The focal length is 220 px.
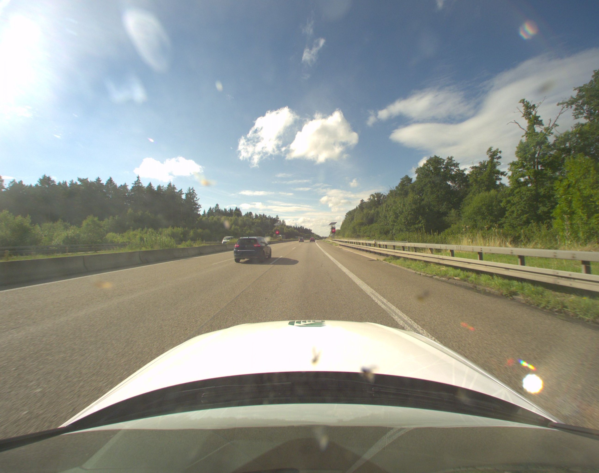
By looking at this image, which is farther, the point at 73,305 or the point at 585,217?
the point at 585,217

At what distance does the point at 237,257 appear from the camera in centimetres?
1212

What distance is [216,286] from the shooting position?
23.8 feet

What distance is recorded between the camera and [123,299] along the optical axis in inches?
227

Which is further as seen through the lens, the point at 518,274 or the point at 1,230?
the point at 1,230

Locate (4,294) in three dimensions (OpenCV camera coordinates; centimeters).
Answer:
(-875, 172, 656)

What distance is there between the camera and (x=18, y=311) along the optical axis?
4.94 metres

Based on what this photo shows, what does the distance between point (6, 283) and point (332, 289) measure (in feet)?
37.1

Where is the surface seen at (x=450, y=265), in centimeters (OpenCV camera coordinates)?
(565, 118, 866)

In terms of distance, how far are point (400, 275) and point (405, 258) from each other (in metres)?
4.01

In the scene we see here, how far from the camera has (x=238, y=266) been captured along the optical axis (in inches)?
485

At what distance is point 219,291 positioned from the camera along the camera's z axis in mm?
6483

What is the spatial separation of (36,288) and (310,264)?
10753mm

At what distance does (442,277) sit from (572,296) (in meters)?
3.34

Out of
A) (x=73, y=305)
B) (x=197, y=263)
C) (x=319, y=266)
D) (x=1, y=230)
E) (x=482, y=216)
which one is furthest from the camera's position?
(x=482, y=216)

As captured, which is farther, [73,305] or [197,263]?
[197,263]

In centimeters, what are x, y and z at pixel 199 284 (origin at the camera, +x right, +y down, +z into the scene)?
(-353, 165, 761)

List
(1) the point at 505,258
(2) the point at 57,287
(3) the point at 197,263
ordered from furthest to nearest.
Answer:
(3) the point at 197,263, (1) the point at 505,258, (2) the point at 57,287

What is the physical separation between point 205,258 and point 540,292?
18.4 metres

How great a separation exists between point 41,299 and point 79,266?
5861 mm

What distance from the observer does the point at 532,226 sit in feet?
50.4

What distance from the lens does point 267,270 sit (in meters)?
10.6

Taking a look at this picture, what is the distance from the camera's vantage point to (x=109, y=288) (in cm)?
725
